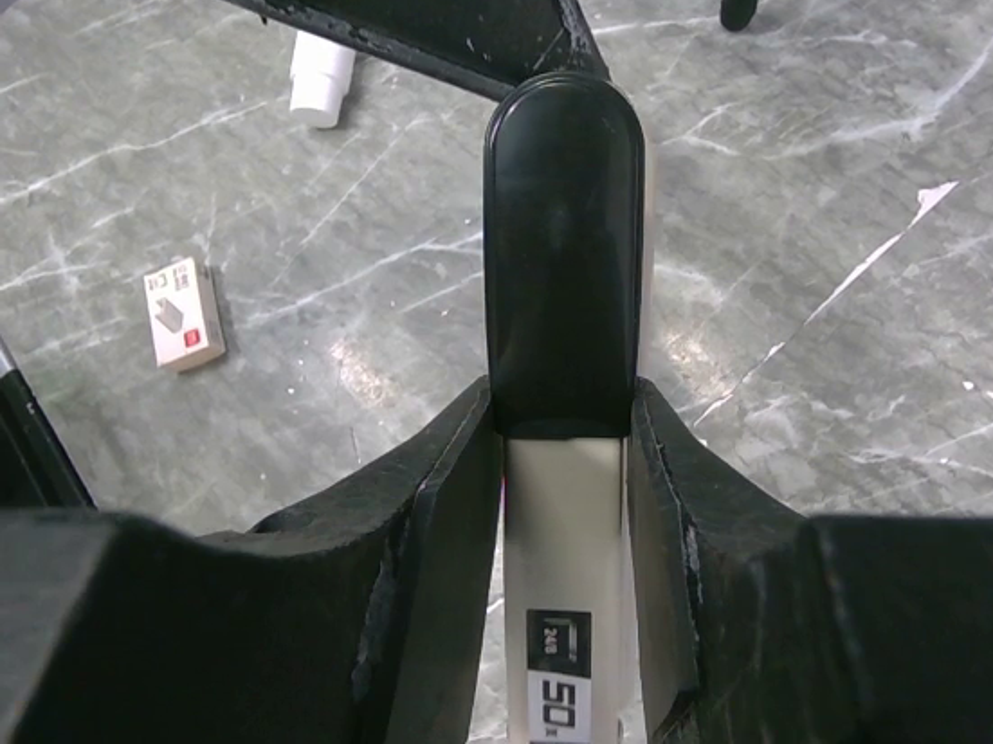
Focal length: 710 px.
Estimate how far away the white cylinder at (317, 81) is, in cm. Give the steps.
Physical span ≈ 2.9 cm
Endpoints: (291, 76), (347, 87)
Apparent span = √((347 − 291)² + (87 − 76)²) = 57 px
Distance = focal length × physical span ÷ apparent span = 710 × 2.9 ÷ 57 = 36.1 cm
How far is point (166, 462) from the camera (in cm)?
36.6
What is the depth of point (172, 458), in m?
0.366
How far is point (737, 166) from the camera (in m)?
0.358
